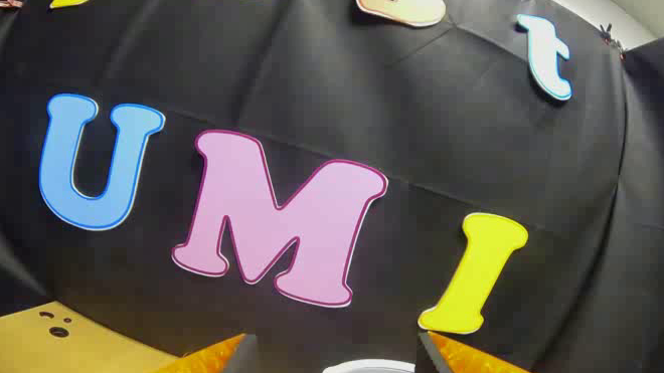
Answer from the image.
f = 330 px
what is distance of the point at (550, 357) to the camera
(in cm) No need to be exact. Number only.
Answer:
61
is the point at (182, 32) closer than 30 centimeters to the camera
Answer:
no
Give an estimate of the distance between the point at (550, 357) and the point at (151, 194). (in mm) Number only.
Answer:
1079
